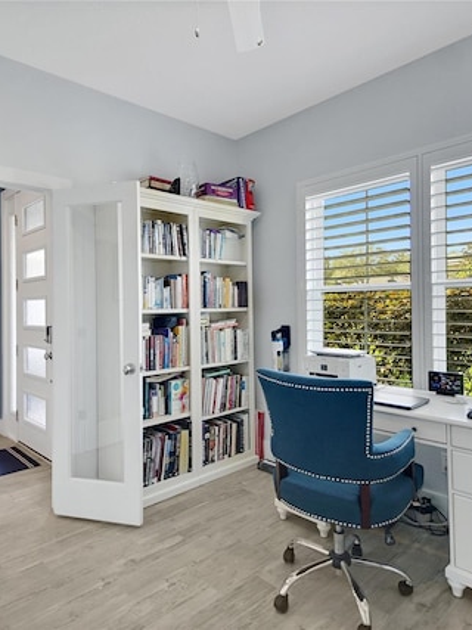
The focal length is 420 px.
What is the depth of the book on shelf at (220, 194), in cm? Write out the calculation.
Endpoints: (196, 188), (237, 196)
Physical size ~ 31.2 cm
Size in the image = sqrt((237 - 196)**2 + (196 - 188)**2) = 42 px
Depth = focal length * physical size / size in the image = 420 * 31.2 / 42 = 312.0 cm
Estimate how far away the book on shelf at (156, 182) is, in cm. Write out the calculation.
Endpoints: (139, 180), (172, 187)
Physical size ~ 23.3 cm
Size in the image = sqrt((172 - 139)**2 + (187 - 180)**2) = 34 px
Depth = focal length * physical size / size in the image = 420 * 23.3 / 34 = 287.8 cm
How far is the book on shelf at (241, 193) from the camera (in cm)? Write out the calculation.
Endpoints: (230, 178), (254, 210)
Physical size ~ 31.5 cm
Size in the image = sqrt((254 - 230)**2 + (210 - 178)**2) = 40 px
Depth = focal length * physical size / size in the image = 420 * 31.5 / 40 = 330.8 cm
